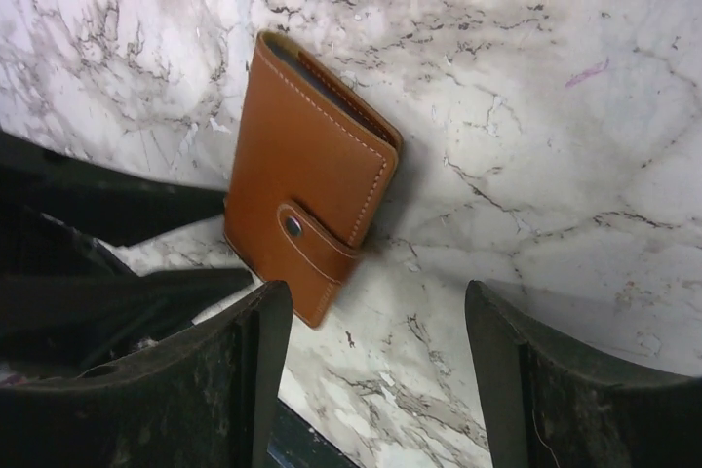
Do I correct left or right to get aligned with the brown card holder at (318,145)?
left
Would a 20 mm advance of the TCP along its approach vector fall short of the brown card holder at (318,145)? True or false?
True.
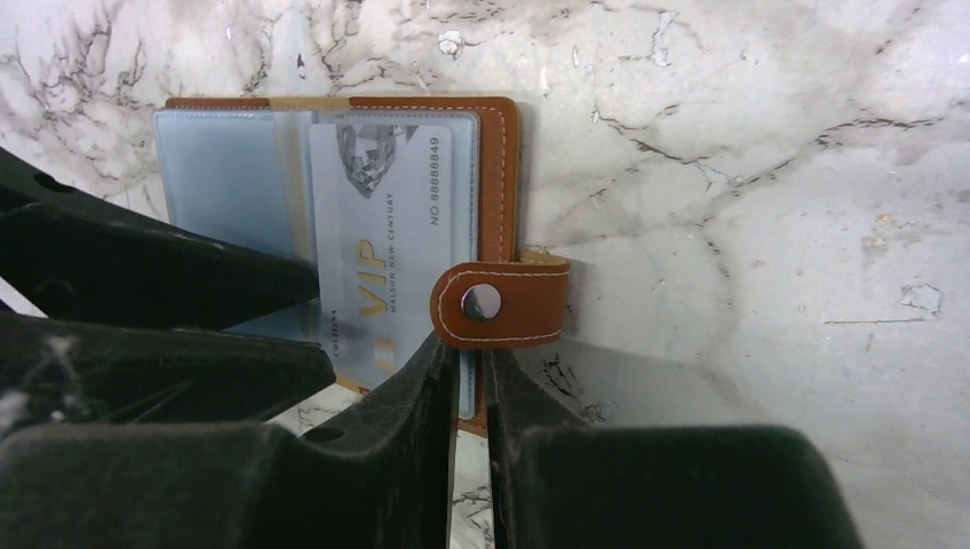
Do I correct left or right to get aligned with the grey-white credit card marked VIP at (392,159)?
left
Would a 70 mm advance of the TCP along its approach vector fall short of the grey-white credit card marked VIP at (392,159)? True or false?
False.
